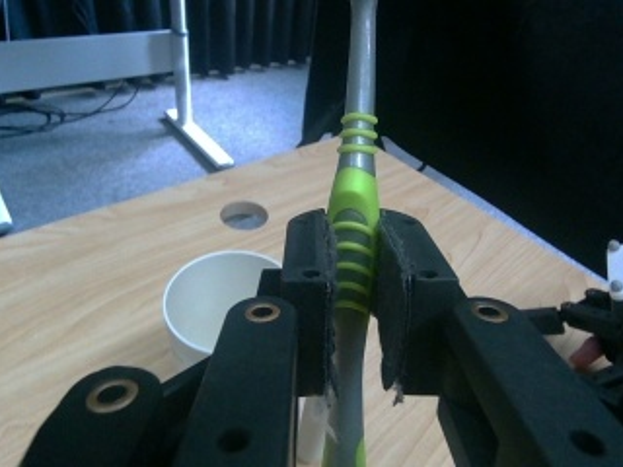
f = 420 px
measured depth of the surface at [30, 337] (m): 0.31
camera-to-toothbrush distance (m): 0.10
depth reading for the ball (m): Not found
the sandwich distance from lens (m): No sandwich in view
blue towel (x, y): Blue towel not visible
